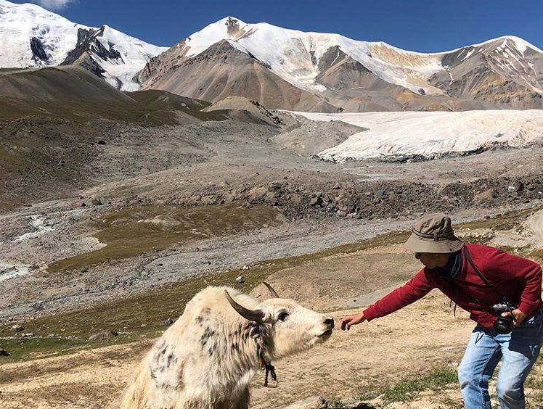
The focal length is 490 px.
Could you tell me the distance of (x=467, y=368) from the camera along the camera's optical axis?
213 inches

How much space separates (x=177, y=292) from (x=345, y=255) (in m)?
11.4

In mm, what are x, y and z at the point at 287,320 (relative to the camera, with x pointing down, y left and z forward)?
(1624, -216, 6749)

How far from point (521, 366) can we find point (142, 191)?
7566 centimetres

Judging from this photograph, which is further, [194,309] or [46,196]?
[46,196]

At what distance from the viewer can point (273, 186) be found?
2689 inches

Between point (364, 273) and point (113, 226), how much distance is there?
40.3m

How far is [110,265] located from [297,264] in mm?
17249

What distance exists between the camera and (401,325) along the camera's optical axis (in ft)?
53.7

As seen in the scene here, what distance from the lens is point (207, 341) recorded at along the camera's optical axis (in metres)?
6.71

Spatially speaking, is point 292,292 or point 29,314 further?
point 29,314

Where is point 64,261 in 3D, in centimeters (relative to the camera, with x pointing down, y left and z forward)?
(526, 1903, 4420)

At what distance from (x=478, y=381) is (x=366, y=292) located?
1844cm

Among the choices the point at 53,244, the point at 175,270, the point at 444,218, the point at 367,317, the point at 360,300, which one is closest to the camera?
the point at 444,218

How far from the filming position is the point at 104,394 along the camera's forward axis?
11233 mm

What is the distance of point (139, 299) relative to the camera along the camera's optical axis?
30.1 m

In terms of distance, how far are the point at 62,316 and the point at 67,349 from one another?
11822 mm

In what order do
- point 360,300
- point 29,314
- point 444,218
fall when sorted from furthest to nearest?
1. point 29,314
2. point 360,300
3. point 444,218

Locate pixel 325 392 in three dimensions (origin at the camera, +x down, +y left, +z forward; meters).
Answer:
(3.82, -1.09, 9.68)

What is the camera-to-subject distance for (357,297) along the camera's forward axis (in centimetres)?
2276

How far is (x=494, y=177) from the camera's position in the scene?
2827 inches

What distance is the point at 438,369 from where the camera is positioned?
10.3 m

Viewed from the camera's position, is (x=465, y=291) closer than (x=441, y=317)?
Yes
